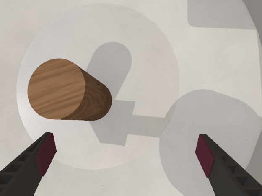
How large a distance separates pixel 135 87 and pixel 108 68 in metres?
0.03

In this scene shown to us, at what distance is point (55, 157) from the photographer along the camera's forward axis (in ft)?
0.52

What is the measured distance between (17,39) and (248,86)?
0.21 meters

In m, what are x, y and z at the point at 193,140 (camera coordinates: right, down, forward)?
(0.048, 0.032, 0.137)

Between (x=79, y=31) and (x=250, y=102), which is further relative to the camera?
(x=79, y=31)

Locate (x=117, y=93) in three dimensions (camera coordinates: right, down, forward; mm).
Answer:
(-12, -4, 158)

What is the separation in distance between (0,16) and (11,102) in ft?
0.27

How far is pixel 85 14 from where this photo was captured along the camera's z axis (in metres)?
0.17

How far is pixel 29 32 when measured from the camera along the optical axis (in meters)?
0.18

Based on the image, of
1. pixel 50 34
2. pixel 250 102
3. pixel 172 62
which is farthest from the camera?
pixel 50 34

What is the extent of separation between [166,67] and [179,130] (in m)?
0.05

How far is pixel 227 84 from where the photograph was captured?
13.5 cm

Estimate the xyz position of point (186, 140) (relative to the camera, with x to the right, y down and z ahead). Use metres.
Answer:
(0.043, 0.033, 0.139)

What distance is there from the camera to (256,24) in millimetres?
153

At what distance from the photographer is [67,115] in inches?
3.90

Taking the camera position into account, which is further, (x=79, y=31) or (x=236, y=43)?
(x=79, y=31)

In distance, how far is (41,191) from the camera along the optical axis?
14.8 centimetres

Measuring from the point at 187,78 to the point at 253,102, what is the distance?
0.05 meters

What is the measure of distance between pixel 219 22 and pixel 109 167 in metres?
0.15

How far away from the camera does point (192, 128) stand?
0.14 m

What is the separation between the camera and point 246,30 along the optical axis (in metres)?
0.13

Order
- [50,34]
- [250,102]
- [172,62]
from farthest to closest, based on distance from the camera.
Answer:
[50,34]
[172,62]
[250,102]
